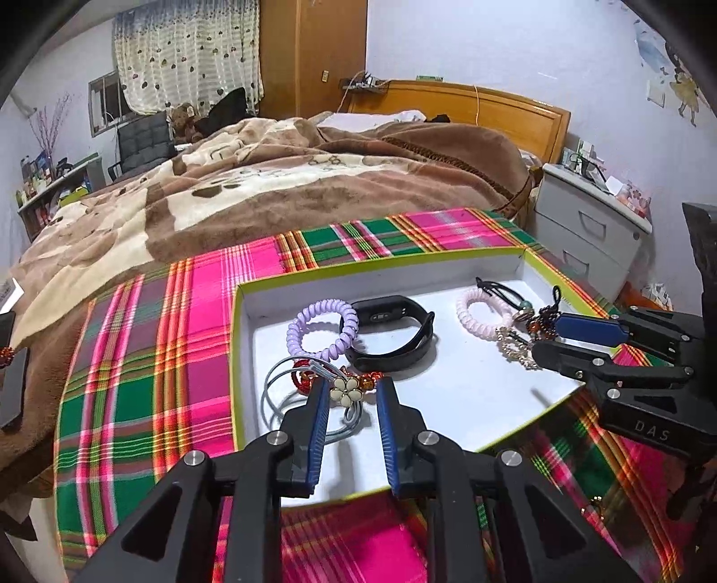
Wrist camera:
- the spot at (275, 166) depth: 735 millimeters.
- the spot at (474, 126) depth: 690 millimeters.
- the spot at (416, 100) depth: 1201 millimeters.
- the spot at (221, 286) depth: 235 millimeters.
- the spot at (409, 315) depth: 197 millimeters.
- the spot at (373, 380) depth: 159 millimeters.
